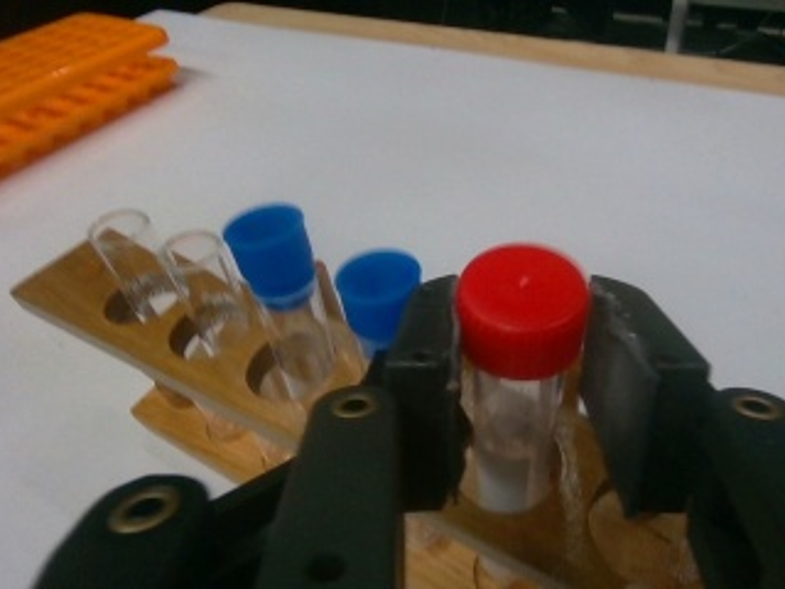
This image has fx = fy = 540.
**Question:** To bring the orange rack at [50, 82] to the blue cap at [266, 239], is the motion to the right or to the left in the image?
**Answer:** right

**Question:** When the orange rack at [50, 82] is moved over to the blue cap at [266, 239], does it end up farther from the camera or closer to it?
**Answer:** closer

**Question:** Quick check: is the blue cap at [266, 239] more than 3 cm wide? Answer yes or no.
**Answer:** no

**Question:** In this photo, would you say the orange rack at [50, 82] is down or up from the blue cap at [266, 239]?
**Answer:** up

